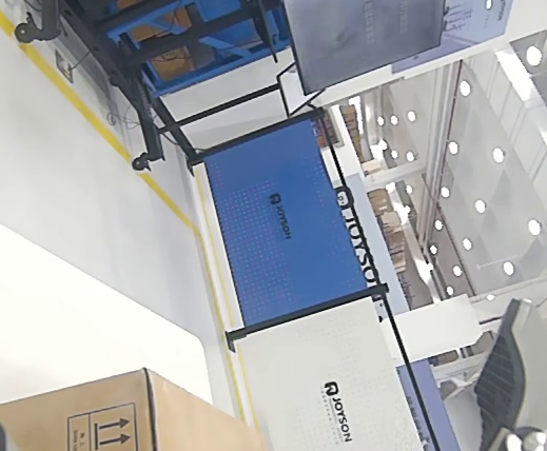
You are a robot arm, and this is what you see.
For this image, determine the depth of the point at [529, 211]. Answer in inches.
Depth: 228.1in.
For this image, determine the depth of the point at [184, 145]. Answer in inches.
Depth: 151.0in.
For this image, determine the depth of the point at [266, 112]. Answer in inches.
Depth: 151.0in.
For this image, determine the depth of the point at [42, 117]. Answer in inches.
Depth: 78.0in.
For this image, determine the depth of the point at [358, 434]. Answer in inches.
Depth: 116.3in.
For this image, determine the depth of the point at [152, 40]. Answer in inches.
Depth: 116.0in.
